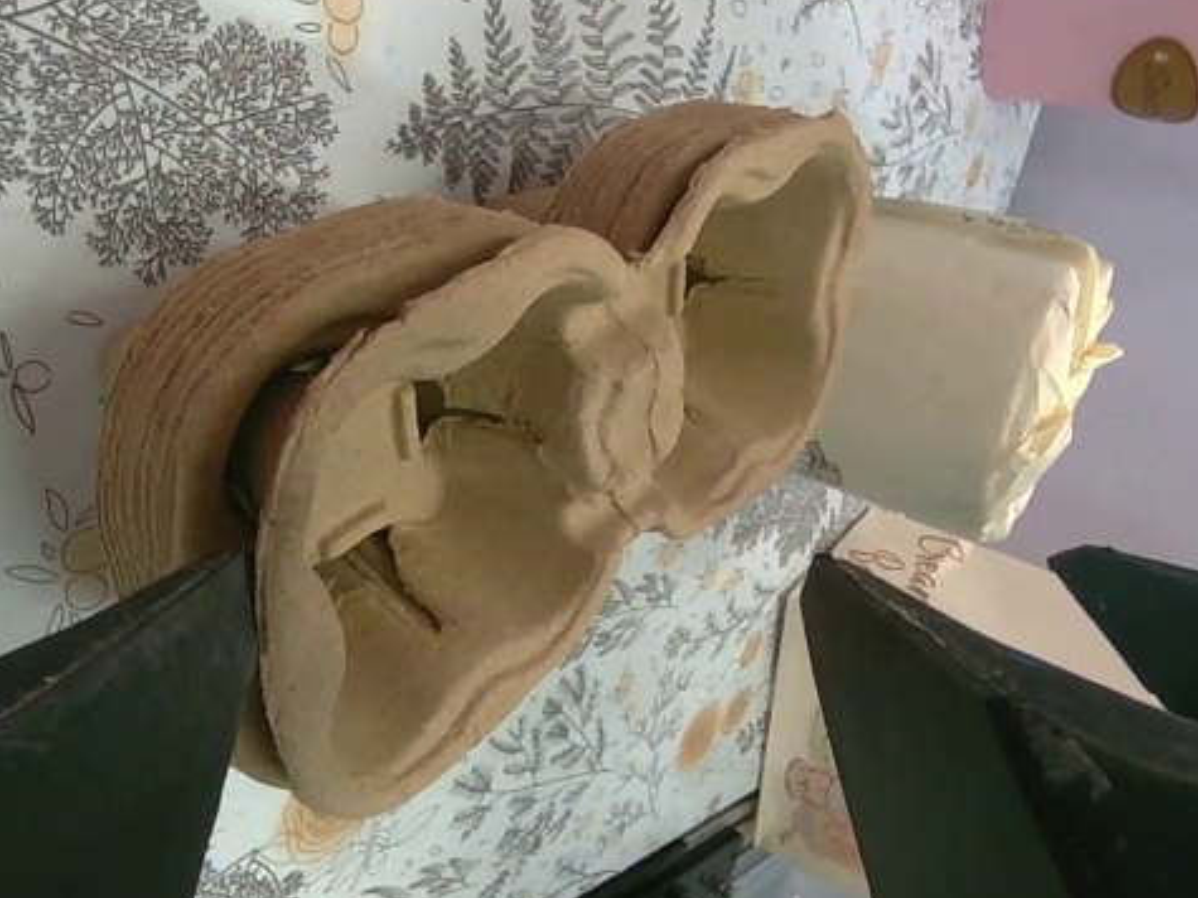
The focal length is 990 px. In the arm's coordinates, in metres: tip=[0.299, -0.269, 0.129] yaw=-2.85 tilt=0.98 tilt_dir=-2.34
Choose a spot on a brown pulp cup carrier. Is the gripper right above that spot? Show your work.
Brown pulp cup carrier: pixel (538, 397)
Going straight down, the gripper lands at: (130, 403)
Error right in the image ≈ 0.054 m
Error up in the image ≈ 0.000 m
Image right, in the arm's axes = (cos(yaw), sin(yaw)) = (cos(-2.85), sin(-2.85)) = (-0.958, -0.287)
Image up, in the arm's axes = (-sin(yaw), cos(yaw)) = (0.287, -0.958)
Move = error right × image right + error up × image up = 0.054 × (-0.958, -0.287) + 0.000 × (0.287, -0.958) = (-0.052, -0.015) m
Target = tip + move = (0.299, -0.269) + (-0.052, -0.015) = (0.247, -0.284) m
Distance to move = √((-0.052)² + (-0.015)²) = 0.054 m
Lined up (within 0.02 m)? 0.054 ≥ 0.02, so no
